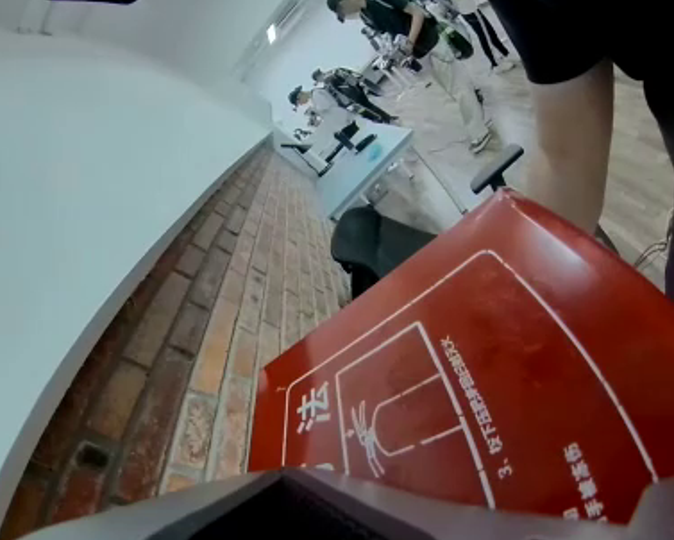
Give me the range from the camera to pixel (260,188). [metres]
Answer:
Somewhere near 1.381 m.
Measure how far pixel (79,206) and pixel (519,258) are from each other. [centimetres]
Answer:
Just about 42.7 cm.
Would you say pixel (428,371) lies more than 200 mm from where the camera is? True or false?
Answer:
False
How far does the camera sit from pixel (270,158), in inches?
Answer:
Pixel (270,158) sits about 90.0 in away.
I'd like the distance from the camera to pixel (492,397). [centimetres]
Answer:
Its depth is about 7.3 cm.
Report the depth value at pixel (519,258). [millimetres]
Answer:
I'd say 98 mm.
